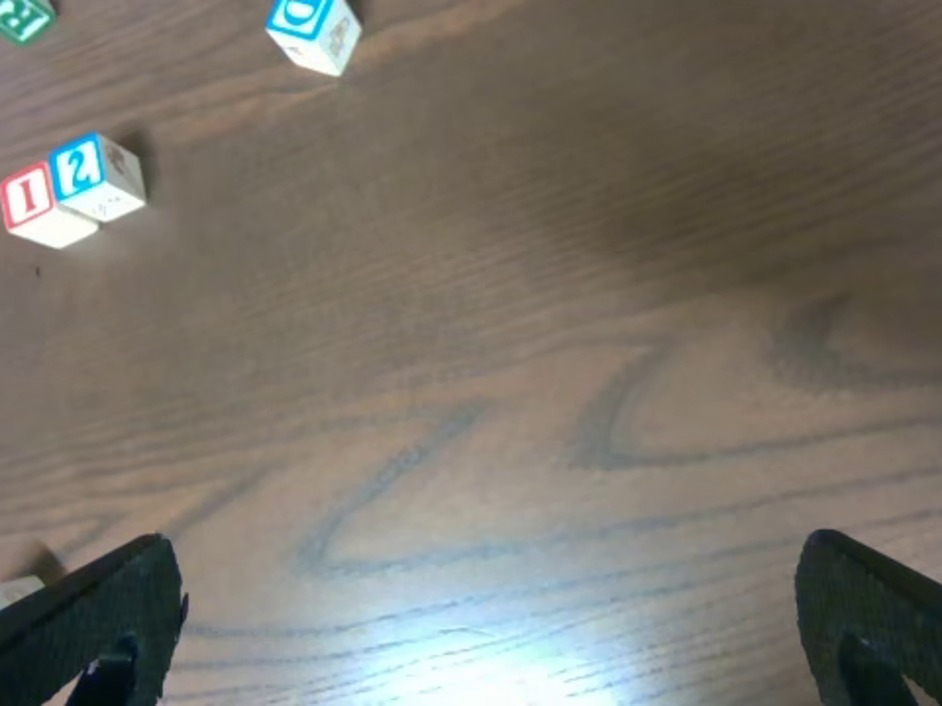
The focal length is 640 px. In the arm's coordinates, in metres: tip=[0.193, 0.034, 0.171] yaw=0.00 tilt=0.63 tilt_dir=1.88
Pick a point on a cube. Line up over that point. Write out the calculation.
Cube: at (99, 179)
Where the gripper would land: (573, 504)
Gap right in the picture ≈ -0.225 m
Gap up in the picture ≈ 0.152 m
Picture right, in the arm's axes = (cos(yaw), sin(yaw)) = (cos(0.00), sin(0.00)) = (1.000, 0.000)
Picture up, in the arm's axes = (-sin(yaw), cos(yaw)) = (0.000, 1.000)
Move = gap right * picture right + gap up * picture up = -0.225 * (1.000, 0.000) + 0.152 * (0.000, 1.000) = (-0.225, 0.152) m
New position = tip + move = (0.193, 0.034) + (-0.225, 0.152) = (-0.032, 0.186) m
Distance to move = sqrt((-0.225)^2 + 0.152^2) = 0.272 m
Lined up before the move (within 0.02 m)? 0.272 >= 0.02, so no
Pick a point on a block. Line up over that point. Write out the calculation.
Block: at (309, 42)
Where the gripper would land: (573, 504)
Gap right in the picture ≈ -0.118 m
Gap up in the picture ≈ 0.212 m
Picture right, in the arm's axes = (cos(yaw), sin(yaw)) = (cos(0.00), sin(0.00)) = (1.000, 0.000)
Picture up, in the arm's axes = (-sin(yaw), cos(yaw)) = (0.000, 1.000)
Move = gap right * picture right + gap up * picture up = -0.118 * (1.000, 0.000) + 0.212 * (0.000, 1.000) = (-0.118, 0.212) m
New position = tip + move = (0.193, 0.034) + (-0.118, 0.212) = (0.075, 0.246) m
Distance to move = sqrt((-0.118)^2 + 0.212^2) = 0.243 m
Lined up before the move (within 0.02 m)? 0.243 >= 0.02, so no
